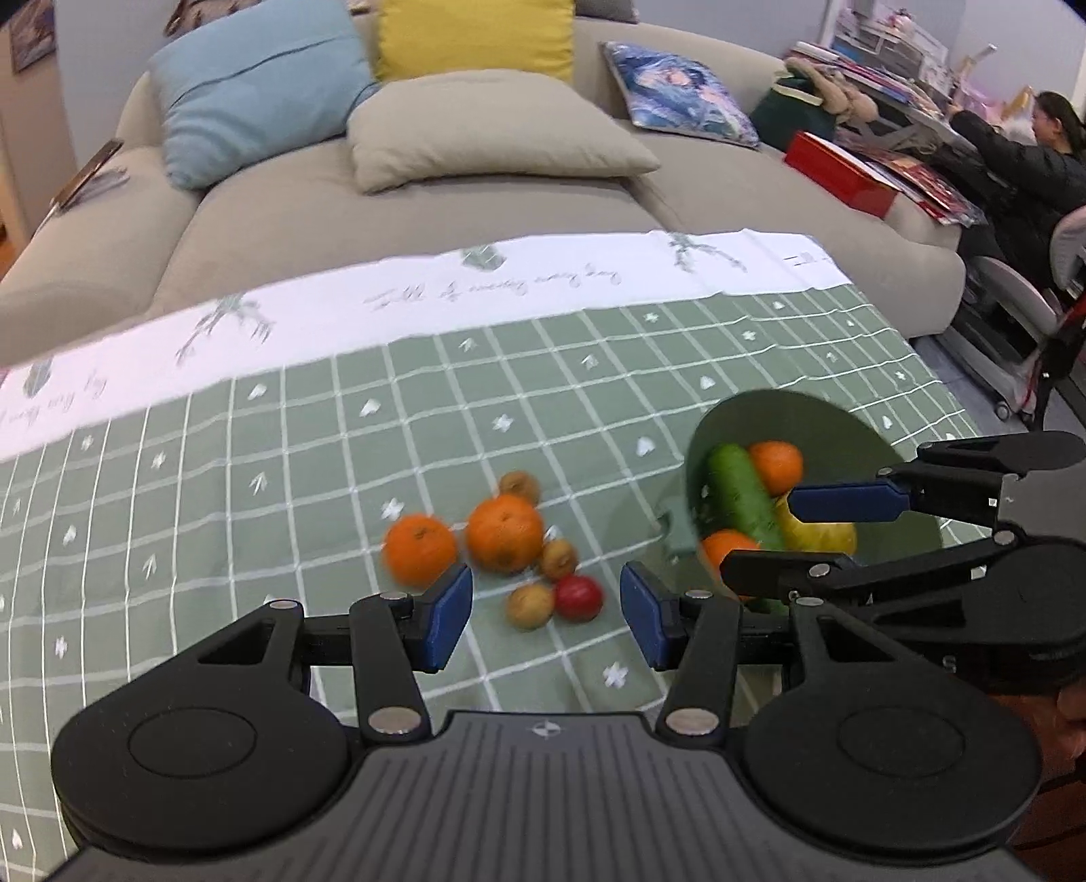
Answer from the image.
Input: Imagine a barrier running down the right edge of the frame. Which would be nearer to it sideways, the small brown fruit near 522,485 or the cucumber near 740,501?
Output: the cucumber
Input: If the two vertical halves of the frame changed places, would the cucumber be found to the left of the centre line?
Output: yes
